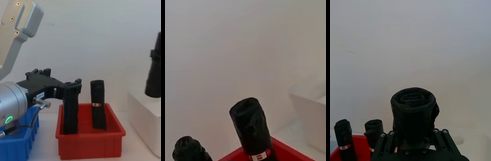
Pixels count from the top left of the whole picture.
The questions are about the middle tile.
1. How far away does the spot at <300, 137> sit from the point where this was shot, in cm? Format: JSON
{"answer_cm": 59.8}
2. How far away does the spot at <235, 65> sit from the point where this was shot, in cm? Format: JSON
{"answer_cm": 56.1}
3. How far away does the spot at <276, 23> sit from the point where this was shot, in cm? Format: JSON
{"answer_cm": 58.9}
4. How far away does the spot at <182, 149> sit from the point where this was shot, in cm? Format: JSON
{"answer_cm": 35.3}
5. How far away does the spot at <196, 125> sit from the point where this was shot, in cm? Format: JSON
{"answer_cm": 54.4}
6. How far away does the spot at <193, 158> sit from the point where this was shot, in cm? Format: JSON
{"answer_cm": 35.3}
